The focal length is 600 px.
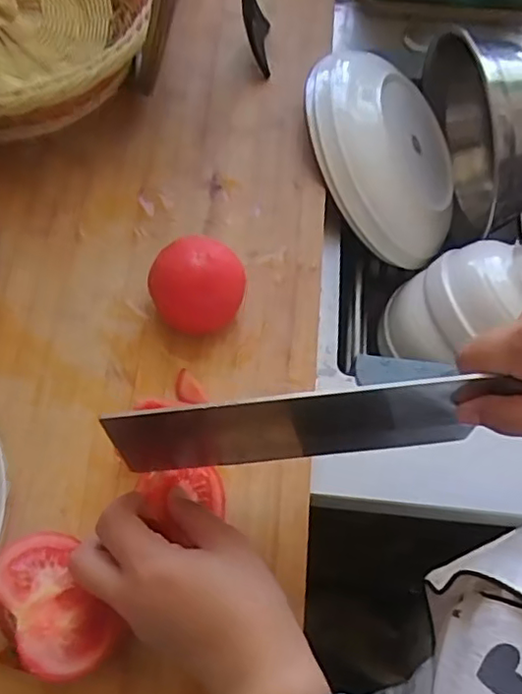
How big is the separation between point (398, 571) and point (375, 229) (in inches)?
32.51

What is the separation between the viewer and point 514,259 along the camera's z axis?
1.678ft

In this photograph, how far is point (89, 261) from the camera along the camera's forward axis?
471 millimetres

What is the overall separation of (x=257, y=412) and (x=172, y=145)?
257mm

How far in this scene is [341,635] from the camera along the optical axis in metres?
1.081

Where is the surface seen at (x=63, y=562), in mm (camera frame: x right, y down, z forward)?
(-113, 124, 322)

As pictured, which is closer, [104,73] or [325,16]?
[104,73]

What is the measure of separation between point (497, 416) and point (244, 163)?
31.6 cm

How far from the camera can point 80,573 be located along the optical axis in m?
0.301

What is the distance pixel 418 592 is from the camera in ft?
3.670

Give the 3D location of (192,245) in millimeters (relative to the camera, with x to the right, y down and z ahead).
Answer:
(-48, -67, 420)

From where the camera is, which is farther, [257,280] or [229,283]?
[257,280]

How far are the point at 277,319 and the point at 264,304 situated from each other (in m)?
0.017

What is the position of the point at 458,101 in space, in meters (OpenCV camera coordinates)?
(0.179, -0.220, 0.599)

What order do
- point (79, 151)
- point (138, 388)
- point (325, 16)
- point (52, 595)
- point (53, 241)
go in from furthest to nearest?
point (325, 16), point (79, 151), point (53, 241), point (138, 388), point (52, 595)

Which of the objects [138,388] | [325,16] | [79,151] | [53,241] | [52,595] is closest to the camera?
[52,595]

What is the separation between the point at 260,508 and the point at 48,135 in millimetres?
362

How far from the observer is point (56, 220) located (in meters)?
0.484

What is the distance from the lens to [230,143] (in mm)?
528

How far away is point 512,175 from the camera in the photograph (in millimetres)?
538

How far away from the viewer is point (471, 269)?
522 mm

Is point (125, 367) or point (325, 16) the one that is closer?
point (125, 367)

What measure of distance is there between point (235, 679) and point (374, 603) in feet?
3.103
